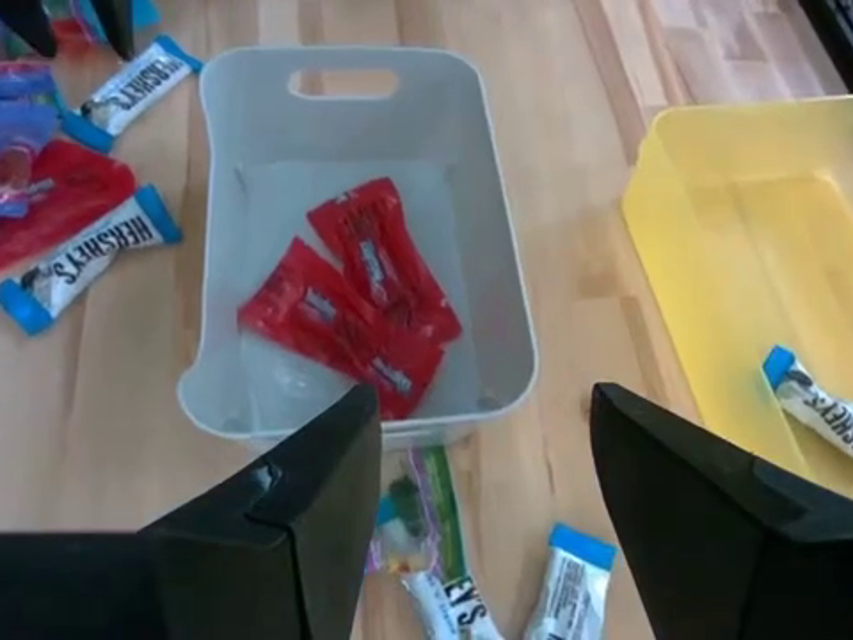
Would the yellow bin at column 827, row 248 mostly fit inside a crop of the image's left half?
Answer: no
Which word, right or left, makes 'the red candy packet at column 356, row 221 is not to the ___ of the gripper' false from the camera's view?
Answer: left
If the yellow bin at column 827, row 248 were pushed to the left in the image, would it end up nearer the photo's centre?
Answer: yes
